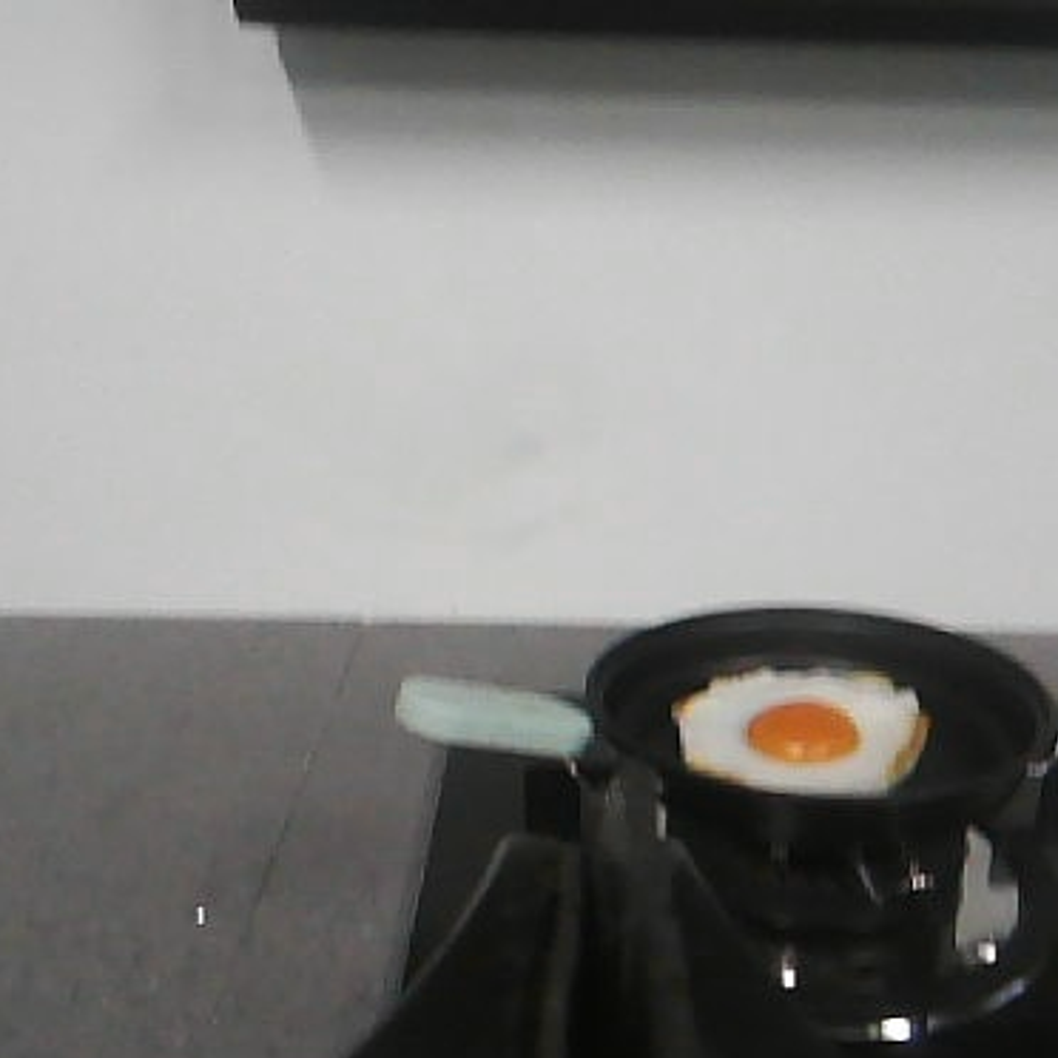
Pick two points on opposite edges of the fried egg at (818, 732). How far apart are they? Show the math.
Physical size ≈ 8.8 cm
Edges: (681, 732), (925, 732)
Apparent size = 925 - 681 = 244 px
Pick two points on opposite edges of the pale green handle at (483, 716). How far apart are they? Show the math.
Physical size ≈ 6.5 cm
Edges: (395, 704), (592, 732)
Apparent size = √((592 - 395)² + (732 - 704)²) = 199 px
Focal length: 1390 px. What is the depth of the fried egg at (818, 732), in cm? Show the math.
Depth = focal length · physical size / apparent size = 1390 · 8.8 / 244 = 50.1 cm
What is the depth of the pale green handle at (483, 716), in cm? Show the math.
Depth = focal length · physical size / apparent size = 1390 · 6.5 / 199 = 45.4 cm
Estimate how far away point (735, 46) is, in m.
0.67
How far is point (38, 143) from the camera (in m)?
0.68
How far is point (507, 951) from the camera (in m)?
0.10
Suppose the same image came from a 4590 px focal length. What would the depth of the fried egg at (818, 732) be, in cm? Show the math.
Depth = focal length · physical size / apparent size = 4590 · 8.8 / 244 = 165.5 cm
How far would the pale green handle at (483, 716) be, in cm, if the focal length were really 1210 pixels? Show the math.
Depth = focal length · physical size / apparent size = 1210 · 6.5 / 199 = 39.5 cm
